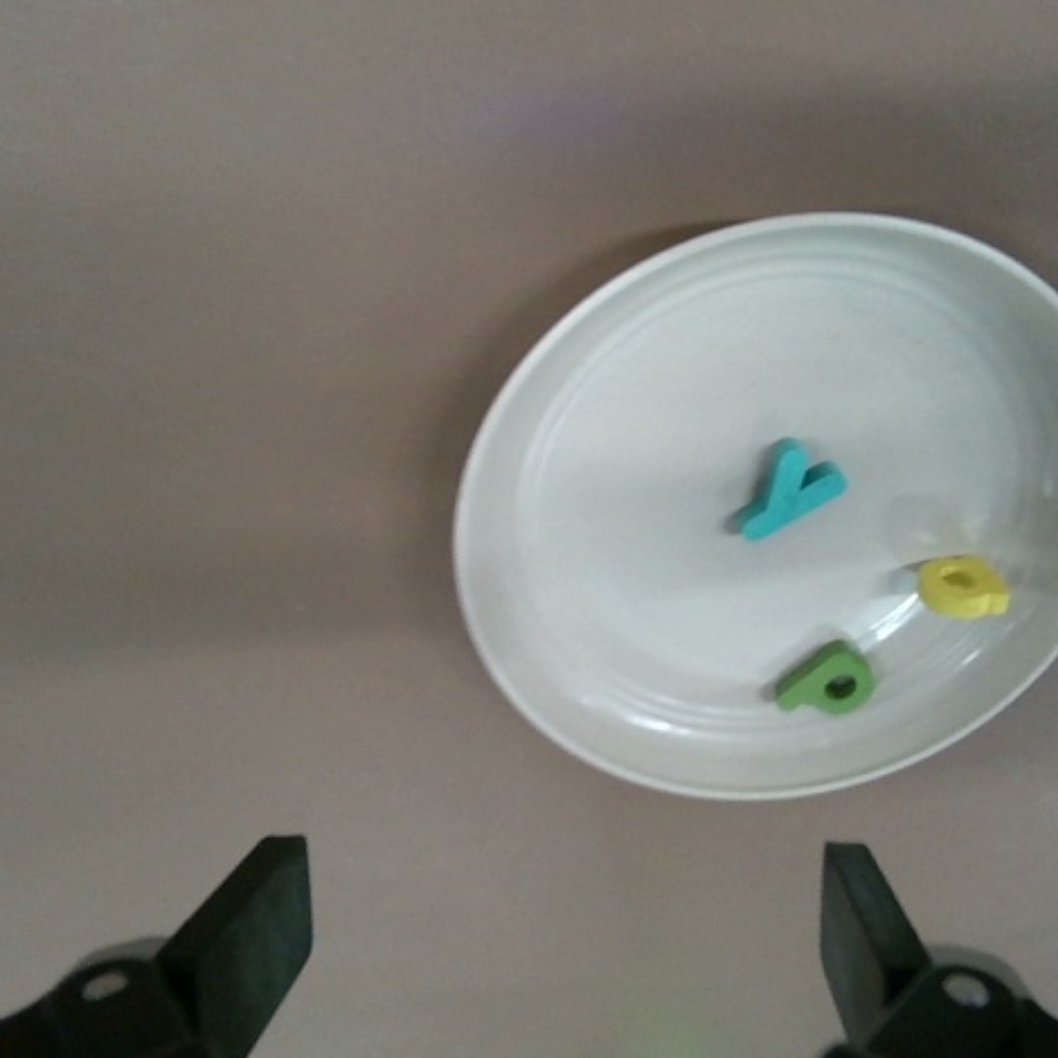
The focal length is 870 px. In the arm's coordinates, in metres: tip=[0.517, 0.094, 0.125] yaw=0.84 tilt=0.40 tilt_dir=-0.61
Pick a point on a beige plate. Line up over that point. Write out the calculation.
Beige plate: at (649, 518)
Spot straight below the gripper: (571, 543)
Gap right in the picture ≈ 0.024 m
Gap up in the picture ≈ 0.007 m
Picture right, in the arm's axes = (cos(yaw), sin(yaw)) = (cos(0.84), sin(0.84)) = (0.667, 0.745)
Picture up, in the arm's axes = (-sin(yaw), cos(yaw)) = (-0.745, 0.667)
Move = gap right · picture right + gap up · picture up = 0.024 · (0.667, 0.745) + 0.007 · (-0.745, 0.667) = (0.011, 0.023) m
Target = tip + move = (0.517, 0.094) + (0.011, 0.023) = (0.528, 0.117) m
Distance to move = √(0.011² + 0.023²) = 0.025 m
Lined up before moving (within 0.02 m)? 0.025 ≥ 0.02, so no
